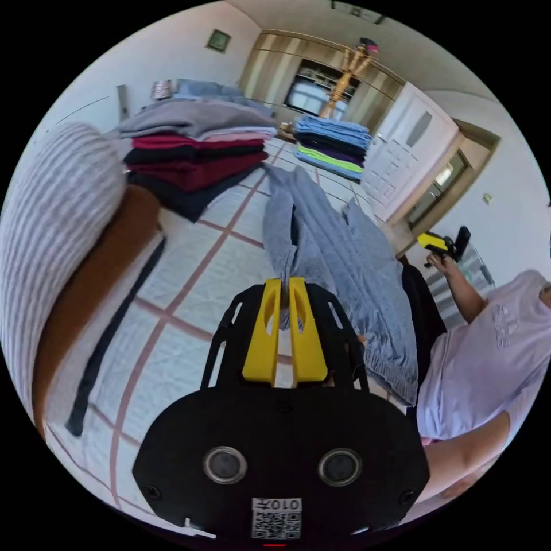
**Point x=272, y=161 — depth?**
Approx. 602 mm

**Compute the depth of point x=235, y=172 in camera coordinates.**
Approx. 355 mm

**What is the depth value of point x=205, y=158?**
Approx. 240 mm

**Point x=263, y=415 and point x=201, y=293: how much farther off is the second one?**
Approx. 196 mm

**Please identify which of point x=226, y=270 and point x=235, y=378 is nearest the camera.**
Point x=235, y=378

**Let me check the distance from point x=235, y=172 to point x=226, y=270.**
Approx. 276 mm

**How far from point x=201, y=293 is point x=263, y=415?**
Approx. 230 mm

